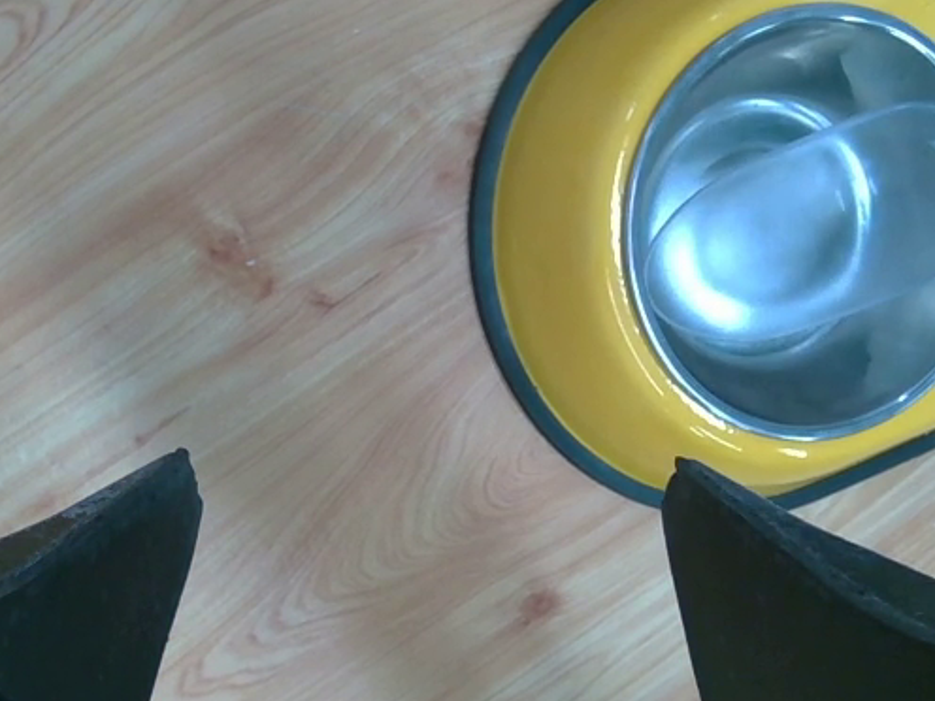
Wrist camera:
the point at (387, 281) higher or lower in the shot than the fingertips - higher
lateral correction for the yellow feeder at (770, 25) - right by 103 mm
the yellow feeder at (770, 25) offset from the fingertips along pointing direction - 161 mm
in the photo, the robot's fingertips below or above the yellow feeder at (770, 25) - below
